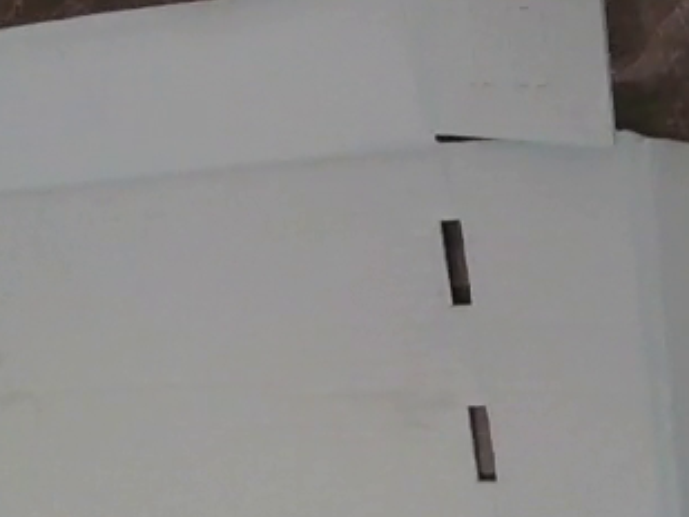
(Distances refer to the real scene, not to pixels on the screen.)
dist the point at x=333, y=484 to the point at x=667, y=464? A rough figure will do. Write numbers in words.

eight centimetres

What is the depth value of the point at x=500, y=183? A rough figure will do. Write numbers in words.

nineteen centimetres

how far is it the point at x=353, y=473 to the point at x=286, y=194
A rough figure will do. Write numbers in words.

seven centimetres

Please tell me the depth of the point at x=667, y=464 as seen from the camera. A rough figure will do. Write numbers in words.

nineteen centimetres

